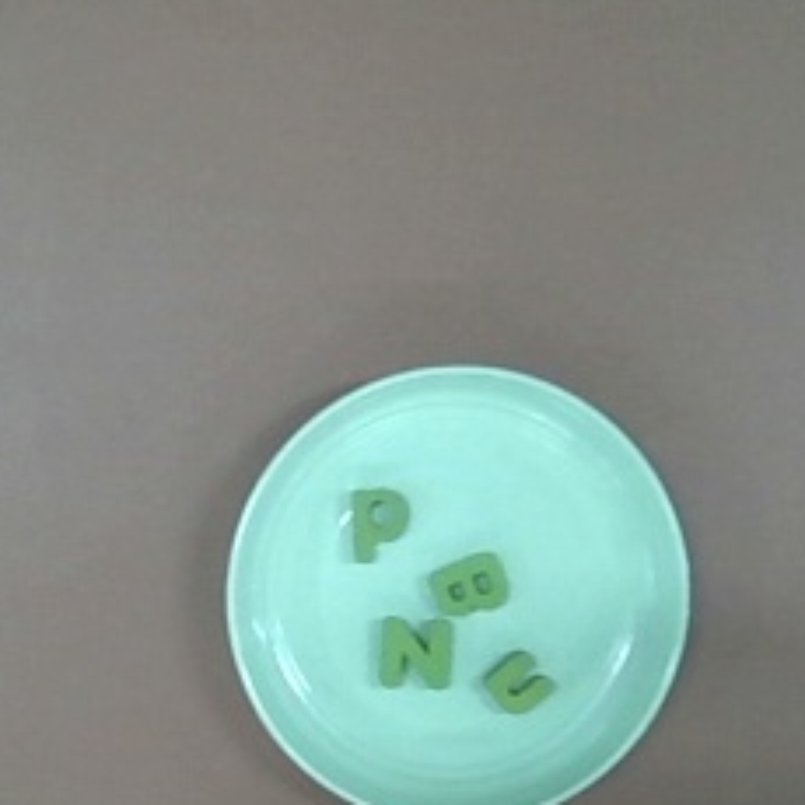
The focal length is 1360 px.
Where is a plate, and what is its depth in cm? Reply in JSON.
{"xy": [456, 579], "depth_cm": 60.1}
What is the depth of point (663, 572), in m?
0.593
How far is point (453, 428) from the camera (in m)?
0.602
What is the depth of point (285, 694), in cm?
59.9
